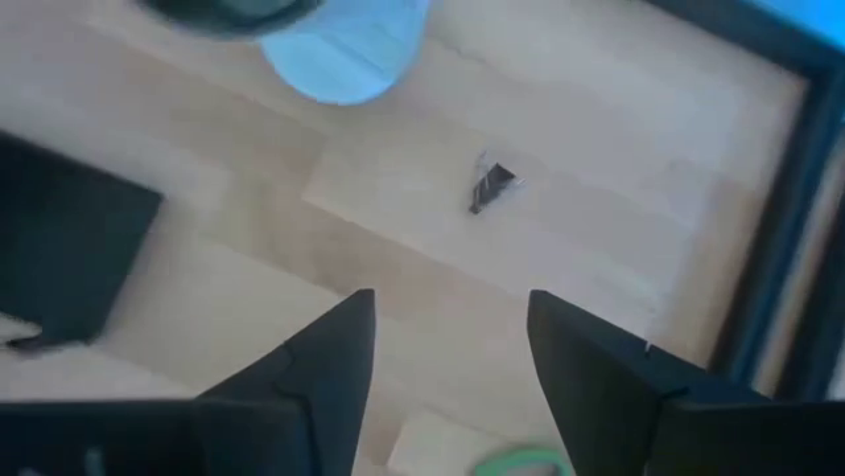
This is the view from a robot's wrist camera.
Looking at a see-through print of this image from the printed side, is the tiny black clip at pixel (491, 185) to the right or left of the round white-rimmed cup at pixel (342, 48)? right
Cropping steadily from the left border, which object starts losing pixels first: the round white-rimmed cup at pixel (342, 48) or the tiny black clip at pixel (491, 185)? the round white-rimmed cup
